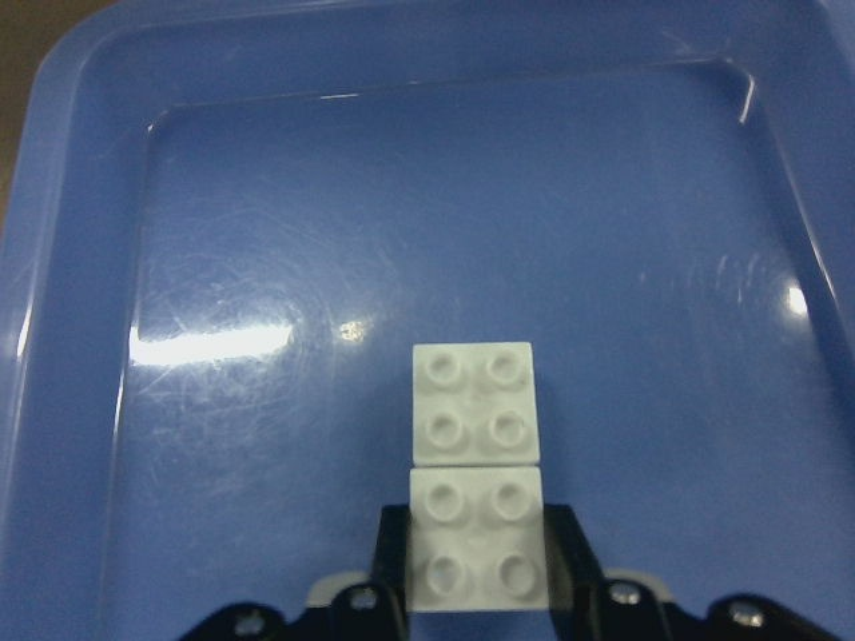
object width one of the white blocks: 1.2 in.
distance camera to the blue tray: 7.2 in.
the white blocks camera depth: 6.3 in.
